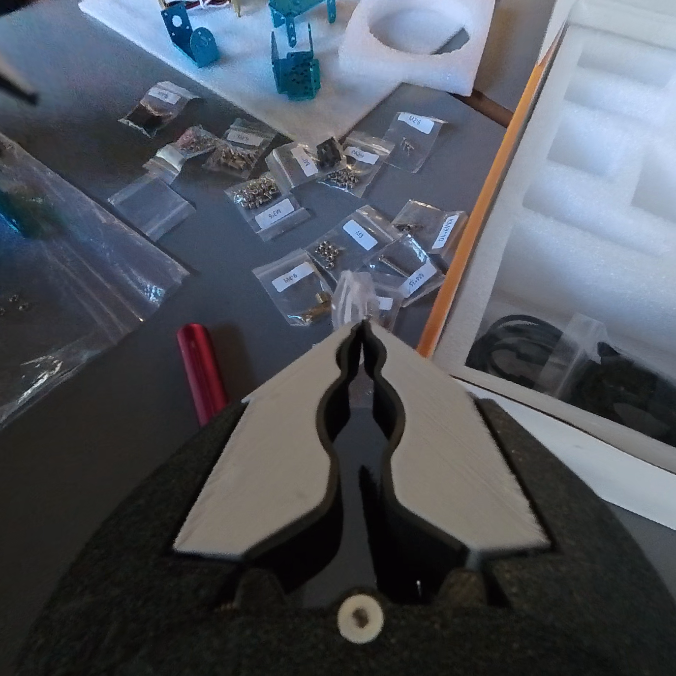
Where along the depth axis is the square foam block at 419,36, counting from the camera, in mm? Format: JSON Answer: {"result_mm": 385}
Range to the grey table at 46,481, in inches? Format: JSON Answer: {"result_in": 9.5}
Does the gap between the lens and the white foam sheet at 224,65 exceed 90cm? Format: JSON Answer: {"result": false}
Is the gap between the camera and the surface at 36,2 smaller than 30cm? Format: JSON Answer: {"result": false}
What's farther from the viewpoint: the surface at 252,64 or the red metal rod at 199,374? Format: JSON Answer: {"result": "surface at 252,64"}
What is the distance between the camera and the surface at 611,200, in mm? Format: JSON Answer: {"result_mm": 218}
